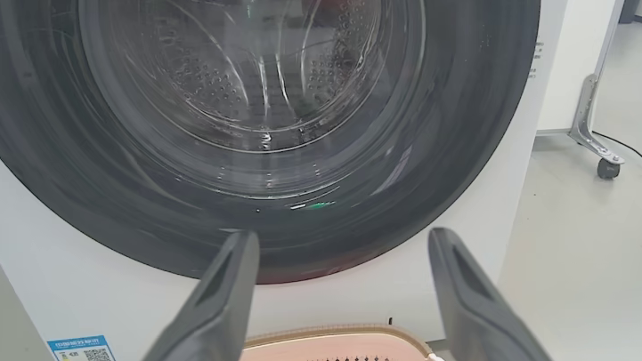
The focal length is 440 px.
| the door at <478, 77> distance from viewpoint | 38.4 cm. |
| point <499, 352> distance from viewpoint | 6.9 cm. |
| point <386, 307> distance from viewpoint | 57.0 cm. |
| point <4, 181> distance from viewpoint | 41.0 cm. |
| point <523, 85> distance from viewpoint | 38.1 cm. |
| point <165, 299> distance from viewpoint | 50.9 cm. |
